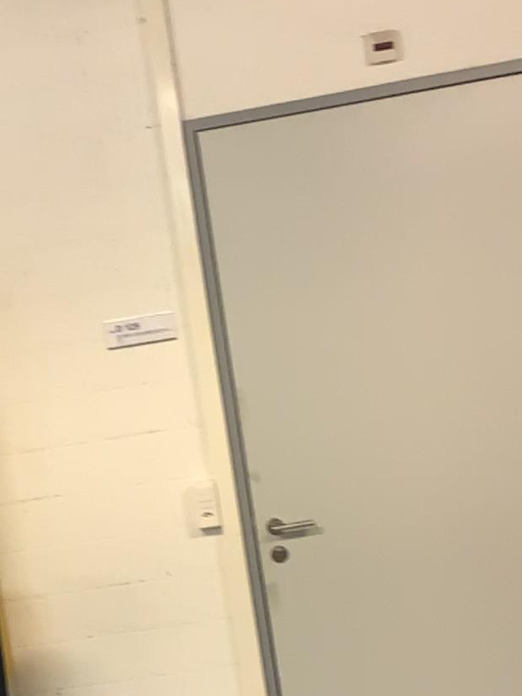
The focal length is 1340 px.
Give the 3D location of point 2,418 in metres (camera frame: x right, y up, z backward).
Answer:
(-0.78, -0.21, -4.01)

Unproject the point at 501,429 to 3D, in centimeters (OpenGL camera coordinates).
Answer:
(70, -25, -402)

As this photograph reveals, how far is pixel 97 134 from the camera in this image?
4003 mm

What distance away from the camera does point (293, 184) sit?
4001mm

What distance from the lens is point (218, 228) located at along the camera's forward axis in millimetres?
3994

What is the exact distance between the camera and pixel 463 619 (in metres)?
4.02

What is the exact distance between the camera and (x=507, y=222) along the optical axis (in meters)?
4.02

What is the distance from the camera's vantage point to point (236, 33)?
400 centimetres

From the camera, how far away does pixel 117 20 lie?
400 cm

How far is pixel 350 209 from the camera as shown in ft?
13.1

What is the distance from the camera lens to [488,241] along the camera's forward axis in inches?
158
